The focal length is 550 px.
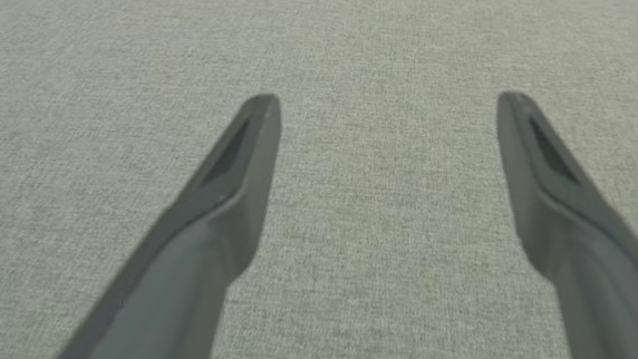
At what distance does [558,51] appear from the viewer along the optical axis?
1.036 feet

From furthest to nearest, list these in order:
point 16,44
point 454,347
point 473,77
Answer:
point 16,44
point 473,77
point 454,347

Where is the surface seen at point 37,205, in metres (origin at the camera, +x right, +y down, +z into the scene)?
(-0.120, 0.010, 0.248)

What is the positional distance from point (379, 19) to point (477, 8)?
76 mm

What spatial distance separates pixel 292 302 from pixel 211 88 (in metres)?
0.137

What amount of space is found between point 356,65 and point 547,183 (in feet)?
0.779

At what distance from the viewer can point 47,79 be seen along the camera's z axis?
0.311 meters

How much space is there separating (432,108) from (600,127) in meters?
0.087

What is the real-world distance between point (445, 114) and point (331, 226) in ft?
0.296

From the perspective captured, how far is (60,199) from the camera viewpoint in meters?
0.250

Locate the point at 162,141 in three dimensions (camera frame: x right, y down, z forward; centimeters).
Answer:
(-7.5, -1.9, 27.1)

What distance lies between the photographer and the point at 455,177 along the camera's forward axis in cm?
24.7

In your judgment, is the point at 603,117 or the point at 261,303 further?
the point at 603,117

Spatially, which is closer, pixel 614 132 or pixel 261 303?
pixel 261 303

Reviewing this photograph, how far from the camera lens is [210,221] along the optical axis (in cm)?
7.8

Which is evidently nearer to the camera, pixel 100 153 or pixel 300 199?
pixel 300 199

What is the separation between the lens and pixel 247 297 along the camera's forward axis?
21.5 cm

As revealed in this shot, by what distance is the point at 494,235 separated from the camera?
0.744ft

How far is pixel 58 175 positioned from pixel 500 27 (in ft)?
0.883

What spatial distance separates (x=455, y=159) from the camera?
0.255 meters

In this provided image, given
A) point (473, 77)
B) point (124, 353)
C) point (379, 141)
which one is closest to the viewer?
point (124, 353)

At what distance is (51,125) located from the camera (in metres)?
0.283

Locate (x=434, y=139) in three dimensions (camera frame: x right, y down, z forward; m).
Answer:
(0.056, -0.019, 0.264)
